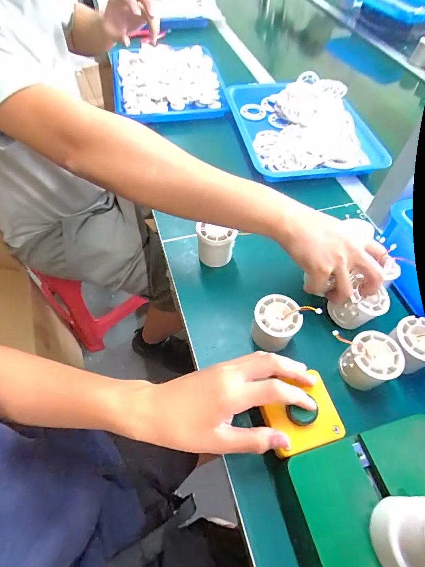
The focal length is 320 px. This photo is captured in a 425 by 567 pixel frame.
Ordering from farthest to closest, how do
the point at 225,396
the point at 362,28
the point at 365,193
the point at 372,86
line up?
1. the point at 372,86
2. the point at 362,28
3. the point at 365,193
4. the point at 225,396

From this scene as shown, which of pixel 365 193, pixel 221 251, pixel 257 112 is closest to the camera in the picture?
pixel 221 251

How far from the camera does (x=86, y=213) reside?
0.761 m

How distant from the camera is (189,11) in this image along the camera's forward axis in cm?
112.3

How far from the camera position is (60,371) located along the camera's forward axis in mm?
344

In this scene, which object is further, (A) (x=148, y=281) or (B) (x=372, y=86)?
(B) (x=372, y=86)

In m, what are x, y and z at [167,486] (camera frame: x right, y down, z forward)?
(-0.074, 0.335, 0.524)

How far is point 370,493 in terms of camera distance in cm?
27.8

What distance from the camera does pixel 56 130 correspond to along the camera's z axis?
34.0cm

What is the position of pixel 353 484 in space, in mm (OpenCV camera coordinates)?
(127, 181, 285)

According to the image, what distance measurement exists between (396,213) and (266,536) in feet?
1.366

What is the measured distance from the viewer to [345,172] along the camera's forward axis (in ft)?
1.896

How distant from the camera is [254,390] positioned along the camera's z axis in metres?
0.283

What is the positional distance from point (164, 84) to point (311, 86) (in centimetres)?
34.9

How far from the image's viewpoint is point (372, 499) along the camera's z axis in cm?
27.5

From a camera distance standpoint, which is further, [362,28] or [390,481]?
[362,28]

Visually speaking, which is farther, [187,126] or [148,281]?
[148,281]

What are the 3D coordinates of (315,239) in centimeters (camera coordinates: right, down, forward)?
(12.0, -5.2, 36.8)

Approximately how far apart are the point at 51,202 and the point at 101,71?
1.082m

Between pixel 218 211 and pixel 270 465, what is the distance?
0.939 feet

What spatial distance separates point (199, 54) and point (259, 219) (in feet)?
2.316

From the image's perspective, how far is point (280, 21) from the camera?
2.145m

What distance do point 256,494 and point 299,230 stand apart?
0.292 m
